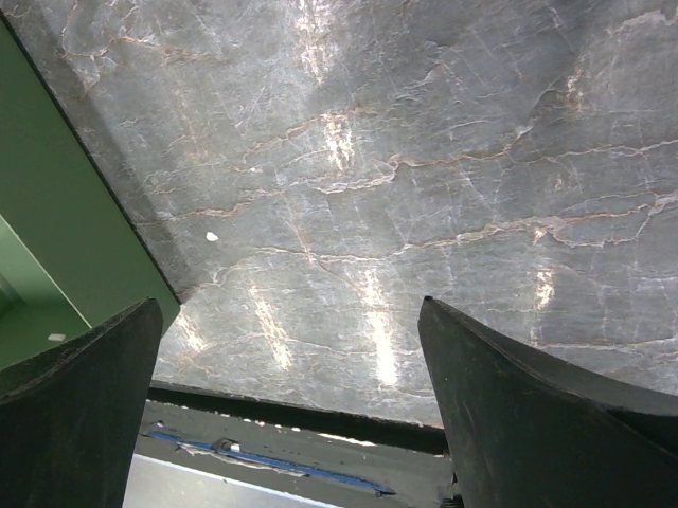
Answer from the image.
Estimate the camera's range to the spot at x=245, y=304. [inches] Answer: 10.7 in
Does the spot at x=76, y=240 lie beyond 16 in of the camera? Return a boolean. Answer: false
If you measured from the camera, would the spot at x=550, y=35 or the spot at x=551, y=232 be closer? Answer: the spot at x=550, y=35
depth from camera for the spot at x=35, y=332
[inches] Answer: 12.2 in
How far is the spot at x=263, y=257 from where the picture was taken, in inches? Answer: 9.6 in
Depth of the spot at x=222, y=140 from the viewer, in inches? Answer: 8.0 in
